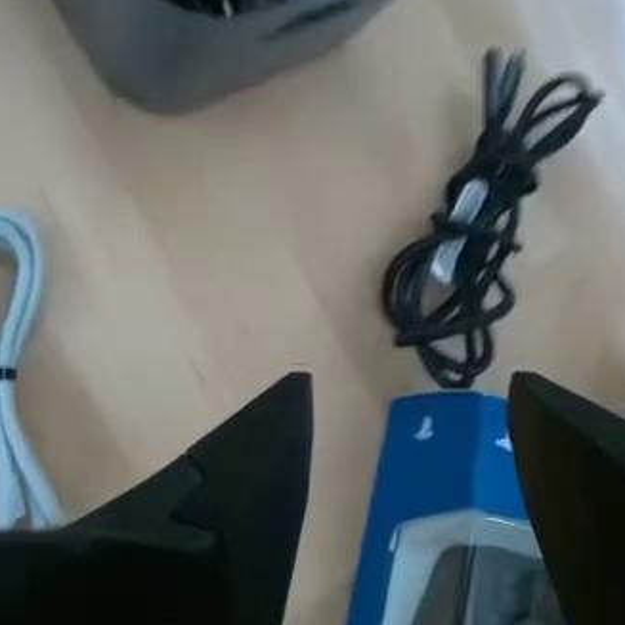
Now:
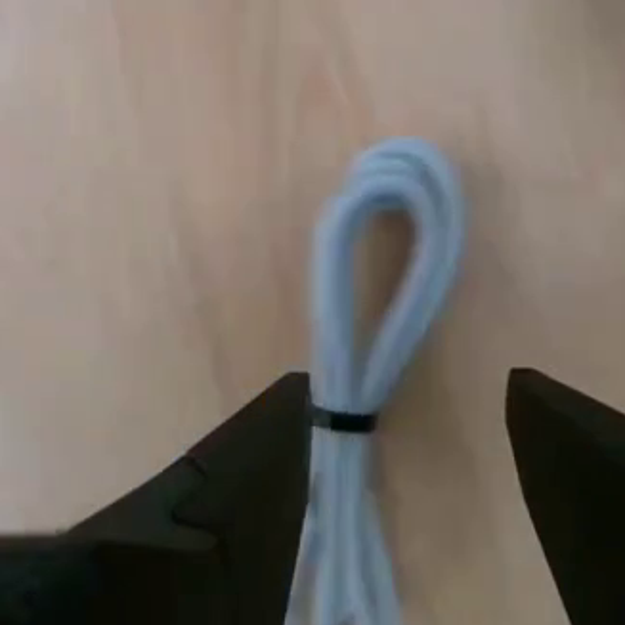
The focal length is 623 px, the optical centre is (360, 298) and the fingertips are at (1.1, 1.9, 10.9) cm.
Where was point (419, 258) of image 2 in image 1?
[20, 278]
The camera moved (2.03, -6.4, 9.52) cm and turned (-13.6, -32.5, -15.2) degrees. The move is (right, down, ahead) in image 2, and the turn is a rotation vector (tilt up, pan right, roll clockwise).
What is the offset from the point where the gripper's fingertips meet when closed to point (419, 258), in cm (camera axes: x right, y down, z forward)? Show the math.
In image 1: (20, 278)
Lens distortion: small
Without the rotation = (20, 278) rotated by (13.6, 32.5, 15.2) degrees = (429, 97)
Parallax in y = 97 - 258 = -161 px
Pixels from centre = 97 - 298 = -201 px
Depth = (focal length × move down - pixels from centre × move ahead) / parallax = (623 × (-6.4) - (-201) × 9.52) / (-161) = (-3987.2 - (-1913.52)) / (-161) = -2073.68 / (-161) = 12.9 cm
Right of the camera = (x - centre x) × depth / focal length = (419 - 360) × 12.9 / 623 = 1.2 cm
Down from the camera = (y - centre y) × depth / focal length = (258 - 298) × 12.9 / 623 = -0.8 cm
Offset = (right, down, depth) - fingertips = (1.2, -0.8, 12.9) - (1.1, 1.9, 10.9) = (0.1, -2.7, 2.0) cm
Between the fingers? no
